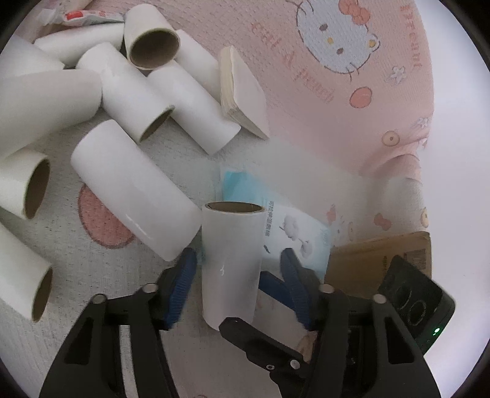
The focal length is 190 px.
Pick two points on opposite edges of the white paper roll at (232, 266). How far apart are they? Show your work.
Physical size ≈ 3.8 cm
Edge pixels: (202, 265), (260, 267)
Size in the image = √((260 − 202)² + (267 − 265)²) = 58 px
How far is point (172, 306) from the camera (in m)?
0.068
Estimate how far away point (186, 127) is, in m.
0.156
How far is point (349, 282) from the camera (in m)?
0.219
